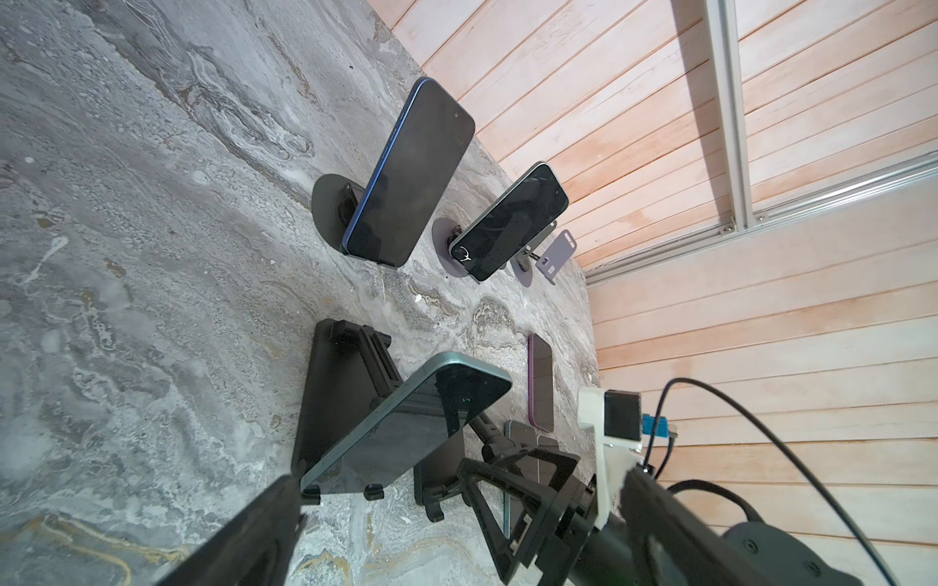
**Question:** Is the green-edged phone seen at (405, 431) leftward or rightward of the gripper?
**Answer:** Going by the photo, left.

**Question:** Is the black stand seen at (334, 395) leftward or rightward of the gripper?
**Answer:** Going by the photo, left.

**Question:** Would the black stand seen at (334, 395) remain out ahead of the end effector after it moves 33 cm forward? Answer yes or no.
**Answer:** no

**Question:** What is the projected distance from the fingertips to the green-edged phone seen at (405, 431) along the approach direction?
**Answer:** Around 8.5 cm forward.

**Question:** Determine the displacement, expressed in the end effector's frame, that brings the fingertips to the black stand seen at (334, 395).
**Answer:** You'd move 10.0 cm left, 9.4 cm down and 13.9 cm forward.

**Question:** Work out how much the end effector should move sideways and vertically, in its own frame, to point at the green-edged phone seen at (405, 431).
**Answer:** Move 3.4 cm left and 7.2 cm down.

